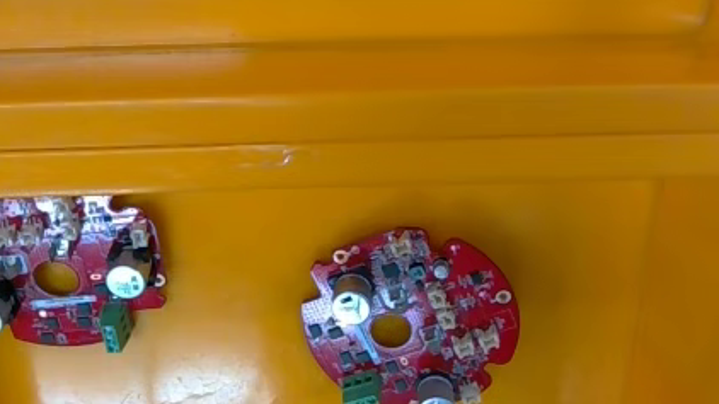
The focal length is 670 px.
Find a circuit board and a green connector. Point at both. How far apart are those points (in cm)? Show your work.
Circuit board: at (391, 319), depth ≈ 29.1 cm
Green connector: at (353, 391), depth ≈ 29.4 cm
Offset across the image ≈ 3.6 cm
Depth offset = 29.4 − 29.1 = 0.3 cm
Distance = √(offset across the image² + depth offset²) = √(3.6² + 0.3²) = 3.6 cm
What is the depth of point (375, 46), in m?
0.254
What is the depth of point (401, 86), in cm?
20.3
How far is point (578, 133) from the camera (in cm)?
20.3
